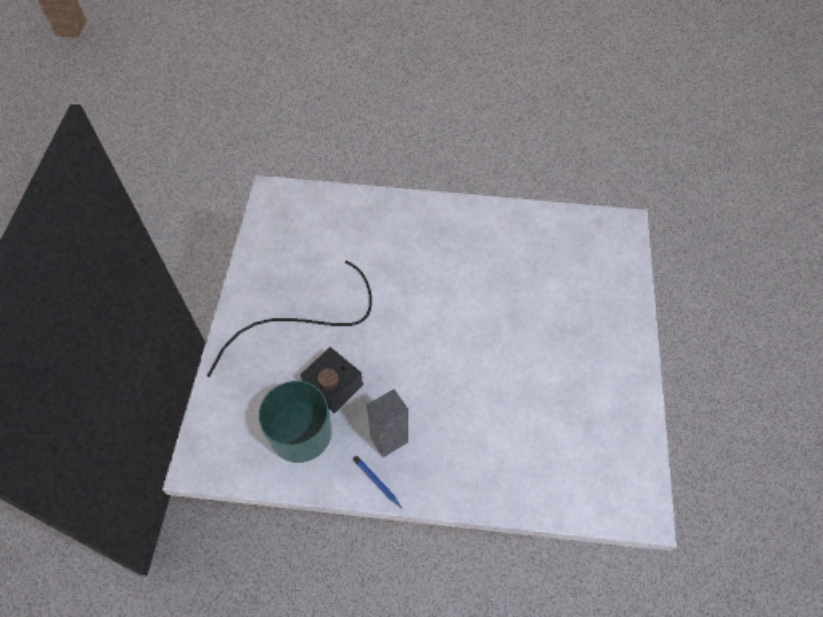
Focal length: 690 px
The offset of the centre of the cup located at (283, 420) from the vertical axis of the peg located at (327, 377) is 77 mm.
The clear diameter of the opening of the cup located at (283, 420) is 94 mm.
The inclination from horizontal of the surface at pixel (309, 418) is 0 deg.
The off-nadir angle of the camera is 31 deg.
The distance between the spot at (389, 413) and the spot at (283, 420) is 210 mm.
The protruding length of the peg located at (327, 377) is 11 mm.
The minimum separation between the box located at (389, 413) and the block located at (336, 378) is 69 mm.
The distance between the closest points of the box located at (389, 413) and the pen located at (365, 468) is 26 mm.
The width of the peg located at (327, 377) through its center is 30 mm.
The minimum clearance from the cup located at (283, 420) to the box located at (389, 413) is 58 mm.
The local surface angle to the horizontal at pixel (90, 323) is 90 deg.
